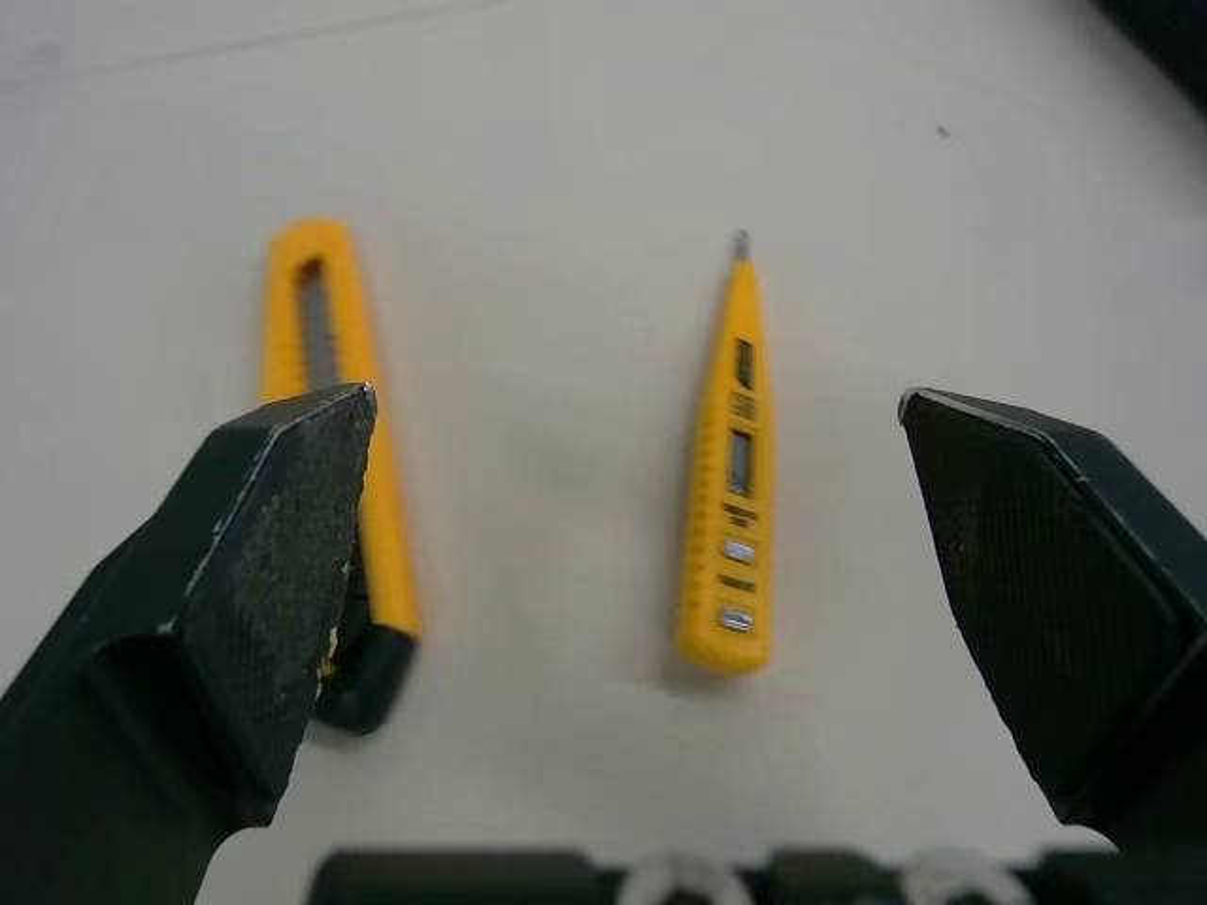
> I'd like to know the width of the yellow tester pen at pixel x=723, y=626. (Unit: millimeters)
17 millimeters
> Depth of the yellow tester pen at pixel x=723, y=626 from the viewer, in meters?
0.138 meters
